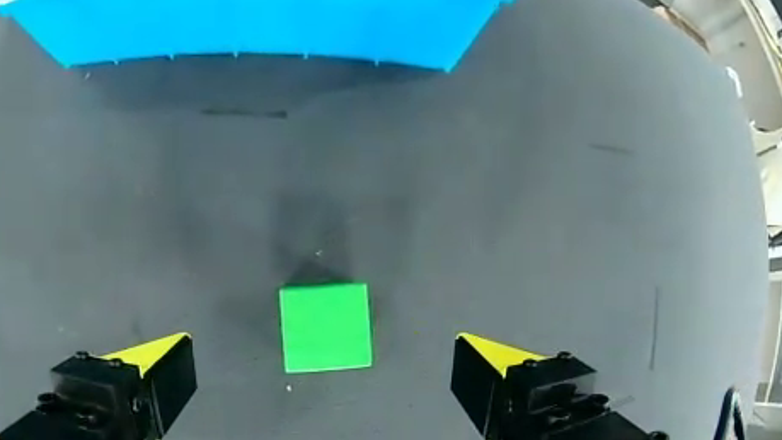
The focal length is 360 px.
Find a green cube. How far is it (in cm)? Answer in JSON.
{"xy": [322, 318], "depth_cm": 11.4}
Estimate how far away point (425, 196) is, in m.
0.155
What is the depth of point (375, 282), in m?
0.147
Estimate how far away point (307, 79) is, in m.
0.159
